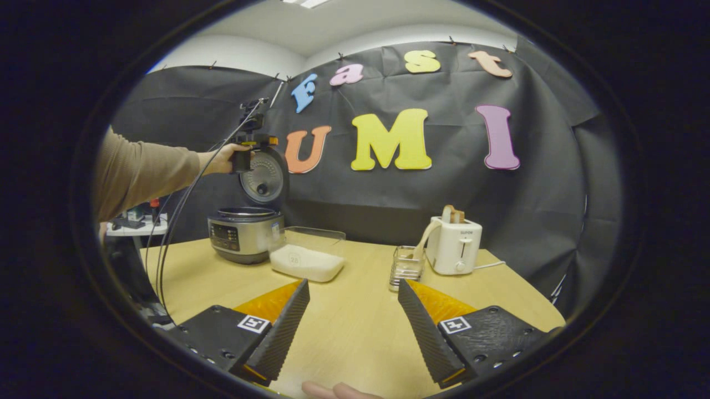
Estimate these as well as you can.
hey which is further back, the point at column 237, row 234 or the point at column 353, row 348 point at column 237, row 234
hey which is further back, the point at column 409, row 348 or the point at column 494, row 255 point at column 494, row 255
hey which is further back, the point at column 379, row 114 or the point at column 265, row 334 point at column 379, row 114
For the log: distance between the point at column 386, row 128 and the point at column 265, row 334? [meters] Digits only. 0.840
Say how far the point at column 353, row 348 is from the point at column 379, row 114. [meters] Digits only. 0.918
